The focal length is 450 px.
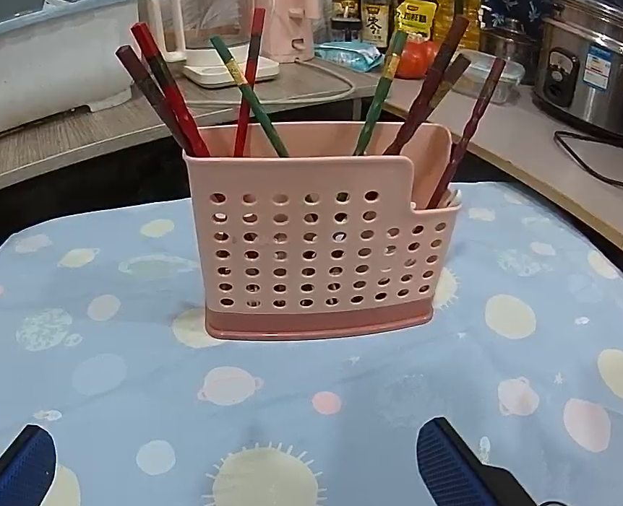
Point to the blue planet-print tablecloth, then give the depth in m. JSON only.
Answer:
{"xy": [275, 504], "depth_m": 0.223}

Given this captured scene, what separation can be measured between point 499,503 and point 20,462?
98 mm

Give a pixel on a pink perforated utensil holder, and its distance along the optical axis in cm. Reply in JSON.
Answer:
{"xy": [315, 252], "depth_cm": 29.1}

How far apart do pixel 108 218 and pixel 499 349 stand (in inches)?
16.26

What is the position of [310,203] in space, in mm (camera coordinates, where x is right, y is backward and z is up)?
(0, -270, 30)

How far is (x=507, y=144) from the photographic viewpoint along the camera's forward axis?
1.991ft

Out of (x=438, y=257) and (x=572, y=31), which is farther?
(x=572, y=31)

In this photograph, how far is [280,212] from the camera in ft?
0.889

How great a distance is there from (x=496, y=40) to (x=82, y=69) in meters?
0.890

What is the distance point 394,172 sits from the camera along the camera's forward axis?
264 millimetres

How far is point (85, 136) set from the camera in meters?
0.510

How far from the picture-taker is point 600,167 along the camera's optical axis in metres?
0.592

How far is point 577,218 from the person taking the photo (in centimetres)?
52.4

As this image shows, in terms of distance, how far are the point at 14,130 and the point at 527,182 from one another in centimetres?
73.1

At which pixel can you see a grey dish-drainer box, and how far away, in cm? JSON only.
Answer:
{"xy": [8, 57], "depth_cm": 44.1}

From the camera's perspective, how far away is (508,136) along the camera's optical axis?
0.635 metres

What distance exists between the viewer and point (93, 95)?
0.565 metres

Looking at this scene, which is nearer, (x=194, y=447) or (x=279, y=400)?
(x=194, y=447)

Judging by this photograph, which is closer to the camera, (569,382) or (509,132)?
(569,382)

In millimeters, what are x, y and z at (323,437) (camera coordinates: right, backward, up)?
(10, -262, -114)
